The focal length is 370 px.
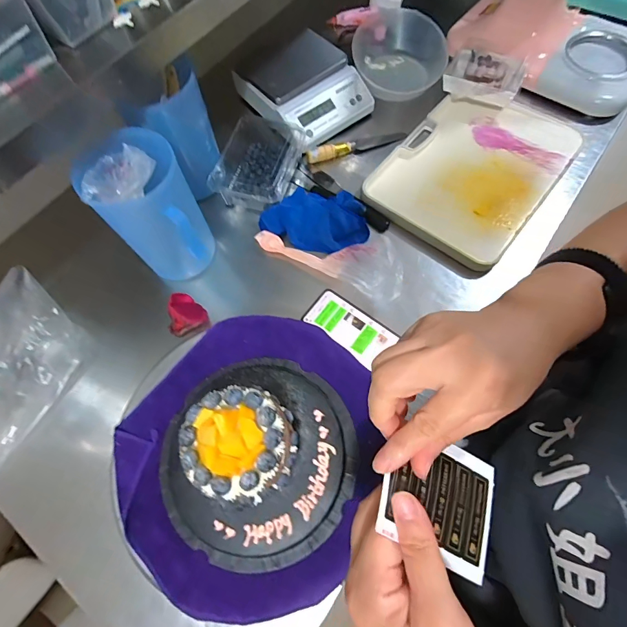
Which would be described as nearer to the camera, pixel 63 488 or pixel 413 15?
pixel 63 488

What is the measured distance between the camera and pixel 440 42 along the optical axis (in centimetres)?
82.9

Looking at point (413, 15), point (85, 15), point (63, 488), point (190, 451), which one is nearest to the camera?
point (190, 451)

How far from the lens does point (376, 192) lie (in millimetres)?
649

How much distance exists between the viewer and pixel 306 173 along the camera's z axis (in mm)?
718

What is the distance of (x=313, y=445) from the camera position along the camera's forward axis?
369 mm

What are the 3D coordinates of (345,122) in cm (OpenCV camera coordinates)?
(6.4, -38.4, 73.6)

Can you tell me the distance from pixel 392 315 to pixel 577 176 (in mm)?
470

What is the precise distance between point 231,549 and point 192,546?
0.044 m

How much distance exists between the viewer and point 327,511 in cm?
35.3

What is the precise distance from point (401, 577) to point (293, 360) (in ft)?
0.844

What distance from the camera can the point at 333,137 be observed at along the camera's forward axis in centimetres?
73.1

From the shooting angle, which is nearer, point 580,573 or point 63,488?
point 580,573

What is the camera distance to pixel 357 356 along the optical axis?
545mm

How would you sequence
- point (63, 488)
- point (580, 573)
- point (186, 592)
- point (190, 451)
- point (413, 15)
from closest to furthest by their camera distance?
point (580, 573)
point (190, 451)
point (186, 592)
point (63, 488)
point (413, 15)

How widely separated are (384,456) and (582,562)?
11.5 cm

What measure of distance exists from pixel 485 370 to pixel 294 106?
67.6 cm

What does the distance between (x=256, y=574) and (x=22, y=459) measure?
1.599ft

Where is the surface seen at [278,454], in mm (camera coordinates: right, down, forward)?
(-29, 119, 307)

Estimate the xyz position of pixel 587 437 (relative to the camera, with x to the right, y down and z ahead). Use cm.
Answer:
(17.4, 7.8, 23.2)

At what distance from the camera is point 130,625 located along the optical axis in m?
0.458

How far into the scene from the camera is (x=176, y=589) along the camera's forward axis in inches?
13.52

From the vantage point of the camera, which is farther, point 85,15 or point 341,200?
point 341,200
